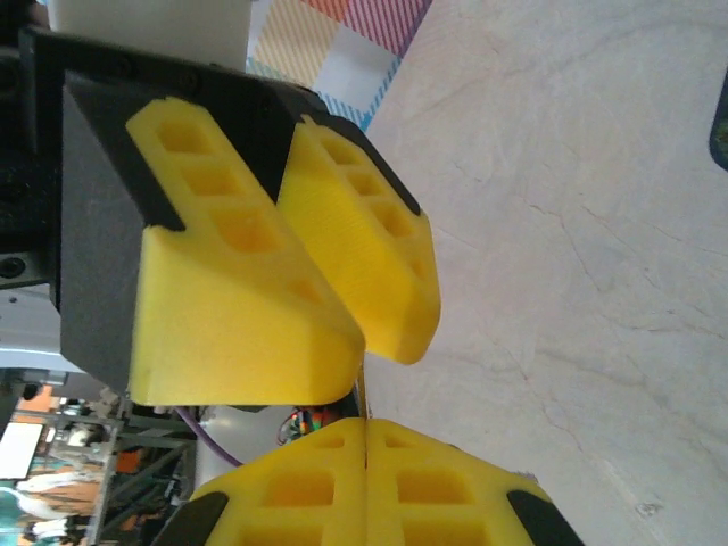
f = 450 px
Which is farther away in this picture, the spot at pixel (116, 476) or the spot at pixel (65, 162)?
The spot at pixel (116, 476).

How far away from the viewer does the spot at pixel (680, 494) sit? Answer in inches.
7.3 inches.

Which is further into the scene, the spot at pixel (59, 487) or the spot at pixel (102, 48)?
The spot at pixel (59, 487).

